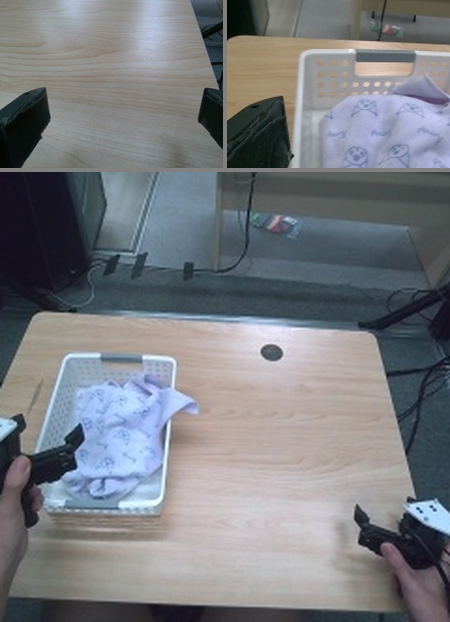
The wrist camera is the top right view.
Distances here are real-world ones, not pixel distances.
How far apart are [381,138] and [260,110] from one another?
17.6cm

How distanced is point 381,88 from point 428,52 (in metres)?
0.079

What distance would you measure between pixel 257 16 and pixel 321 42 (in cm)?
112.4

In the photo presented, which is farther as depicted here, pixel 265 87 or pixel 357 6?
pixel 357 6

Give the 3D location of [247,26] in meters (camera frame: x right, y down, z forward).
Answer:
(-0.463, -0.297, 1.385)

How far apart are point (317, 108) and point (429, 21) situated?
7.575ft

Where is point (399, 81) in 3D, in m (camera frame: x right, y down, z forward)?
(0.084, -0.003, 0.324)

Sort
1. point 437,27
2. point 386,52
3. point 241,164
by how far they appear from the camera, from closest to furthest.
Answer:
point 241,164
point 386,52
point 437,27

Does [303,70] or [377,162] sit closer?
[377,162]

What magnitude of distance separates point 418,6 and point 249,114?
159.3 centimetres

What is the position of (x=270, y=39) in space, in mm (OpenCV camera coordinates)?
(-124, -83, 492)

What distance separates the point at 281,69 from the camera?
16.21 inches

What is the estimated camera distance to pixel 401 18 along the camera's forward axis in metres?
2.351

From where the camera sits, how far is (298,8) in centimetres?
241.1

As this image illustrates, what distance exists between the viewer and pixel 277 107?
86 millimetres

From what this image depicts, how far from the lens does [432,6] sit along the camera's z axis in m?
1.494

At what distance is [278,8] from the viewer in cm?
237.1

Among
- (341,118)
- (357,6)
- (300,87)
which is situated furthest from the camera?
(357,6)

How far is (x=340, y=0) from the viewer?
266.1 cm

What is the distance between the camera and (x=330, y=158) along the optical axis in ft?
0.788

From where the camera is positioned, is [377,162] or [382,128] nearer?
[377,162]

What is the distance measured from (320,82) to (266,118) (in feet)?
0.777

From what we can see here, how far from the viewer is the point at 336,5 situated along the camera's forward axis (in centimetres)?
255.4
